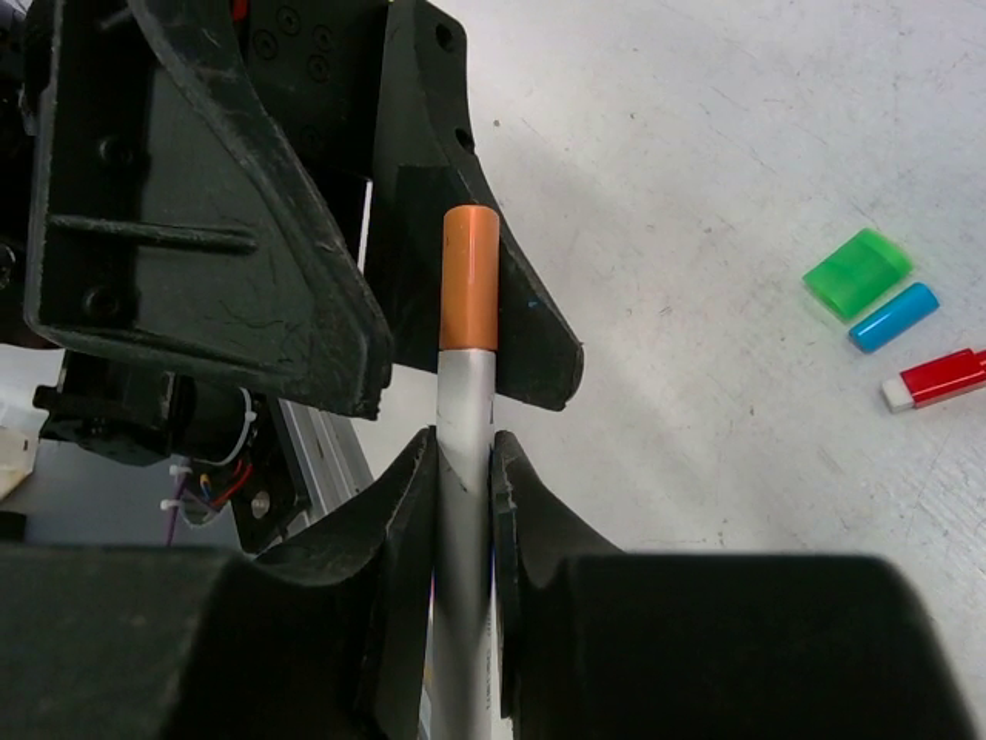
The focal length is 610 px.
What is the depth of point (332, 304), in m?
0.091
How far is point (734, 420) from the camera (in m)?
0.267
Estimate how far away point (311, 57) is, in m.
0.154
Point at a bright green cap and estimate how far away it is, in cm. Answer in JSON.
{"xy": [868, 265], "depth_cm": 24.0}
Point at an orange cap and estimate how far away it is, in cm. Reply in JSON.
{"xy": [470, 261], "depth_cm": 12.8}
